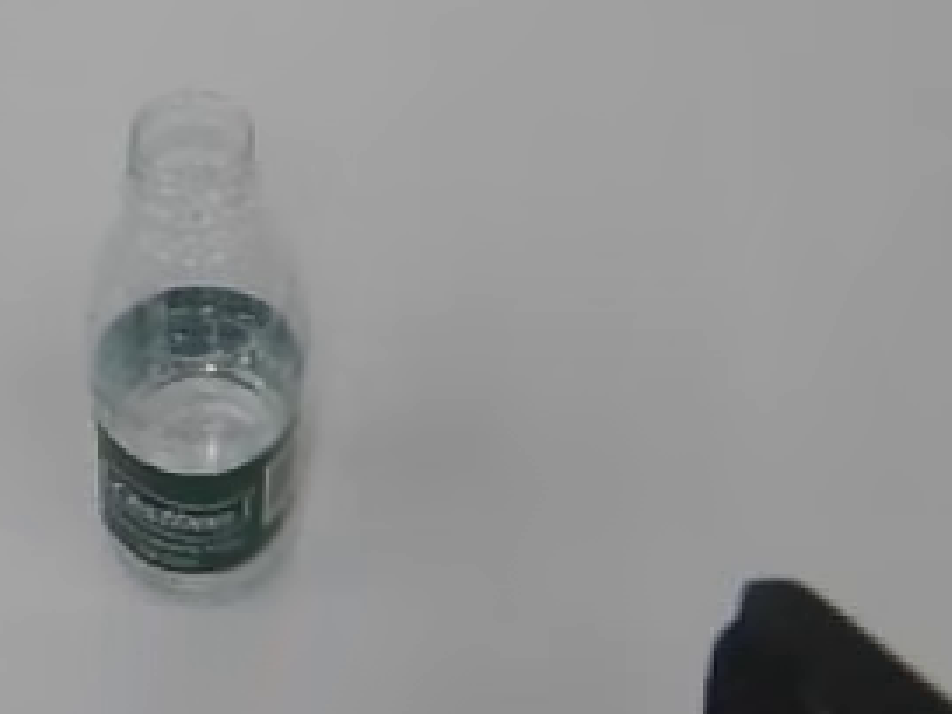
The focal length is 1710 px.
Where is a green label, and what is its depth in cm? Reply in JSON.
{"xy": [187, 523], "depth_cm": 46.2}
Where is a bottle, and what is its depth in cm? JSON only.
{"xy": [194, 302], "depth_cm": 41.7}
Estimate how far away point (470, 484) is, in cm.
53.1
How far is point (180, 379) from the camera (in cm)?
42.7
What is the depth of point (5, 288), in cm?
57.2
